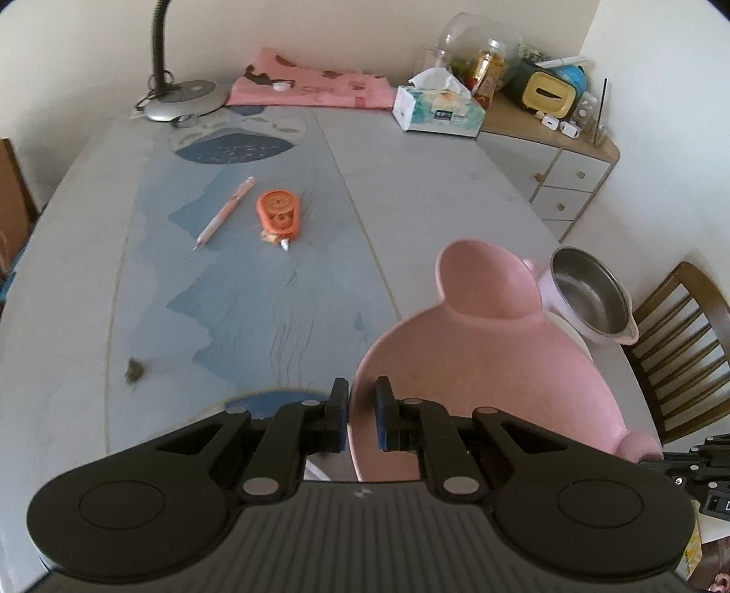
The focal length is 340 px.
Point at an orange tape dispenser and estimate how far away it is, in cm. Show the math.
Pixel: (278, 212)
Edges: (259, 219), (300, 219)
Span in the image = 300 - 259 = 41 px
Real span ~ 4.7 cm
Distance = focal length * real span / span in the image = 340 * 4.7 / 41 = 39.0 cm
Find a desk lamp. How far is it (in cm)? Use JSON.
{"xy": [187, 98], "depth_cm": 50.8}
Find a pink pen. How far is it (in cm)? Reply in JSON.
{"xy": [223, 215], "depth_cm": 36.5}
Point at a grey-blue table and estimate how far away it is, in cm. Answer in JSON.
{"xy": [136, 297], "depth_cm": 29.3}
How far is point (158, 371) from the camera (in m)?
0.258
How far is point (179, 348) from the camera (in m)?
0.274
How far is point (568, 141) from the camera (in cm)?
74.6
